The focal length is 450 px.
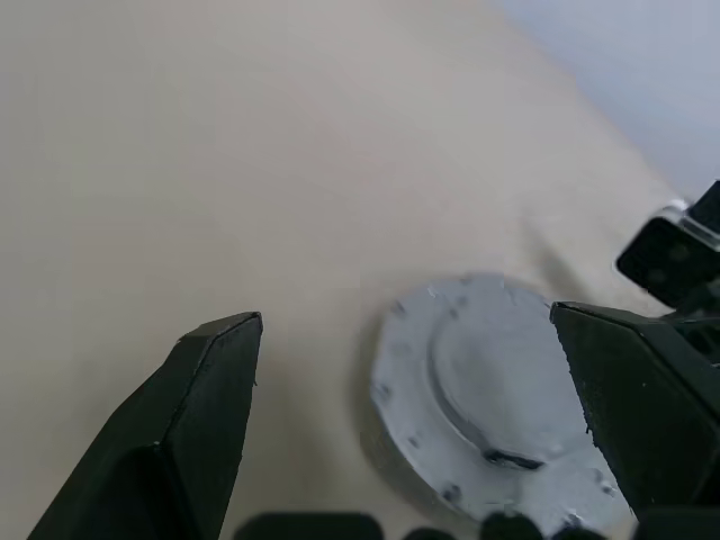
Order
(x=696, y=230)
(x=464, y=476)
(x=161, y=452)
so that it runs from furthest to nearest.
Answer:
(x=696, y=230) → (x=464, y=476) → (x=161, y=452)

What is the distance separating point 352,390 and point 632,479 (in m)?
0.10

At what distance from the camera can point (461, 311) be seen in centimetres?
17.2

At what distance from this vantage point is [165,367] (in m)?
0.07

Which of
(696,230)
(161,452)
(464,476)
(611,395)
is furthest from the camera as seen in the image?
(696,230)

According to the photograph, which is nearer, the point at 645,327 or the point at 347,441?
the point at 645,327

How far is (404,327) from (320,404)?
1.68 inches

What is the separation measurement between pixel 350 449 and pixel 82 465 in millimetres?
98

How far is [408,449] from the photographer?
14.3cm

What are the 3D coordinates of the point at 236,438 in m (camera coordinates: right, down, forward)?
(-0.023, 0.030, 0.081)

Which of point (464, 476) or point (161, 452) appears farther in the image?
point (464, 476)

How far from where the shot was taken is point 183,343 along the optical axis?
0.08 meters

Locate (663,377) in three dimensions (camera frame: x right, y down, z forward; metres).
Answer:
(0.046, 0.016, 0.067)

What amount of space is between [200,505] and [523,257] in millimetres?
255

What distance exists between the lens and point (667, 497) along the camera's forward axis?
0.07 m

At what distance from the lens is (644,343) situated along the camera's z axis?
0.237ft

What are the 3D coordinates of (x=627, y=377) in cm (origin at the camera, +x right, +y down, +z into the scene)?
(4.6, 1.8, 7.6)

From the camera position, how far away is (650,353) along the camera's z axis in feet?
0.23

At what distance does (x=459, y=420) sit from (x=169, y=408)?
0.11 meters

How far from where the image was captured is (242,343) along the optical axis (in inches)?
3.53

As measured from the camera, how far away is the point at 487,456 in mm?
144

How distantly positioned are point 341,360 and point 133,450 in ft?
0.35

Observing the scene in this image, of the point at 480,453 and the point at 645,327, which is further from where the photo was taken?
the point at 480,453
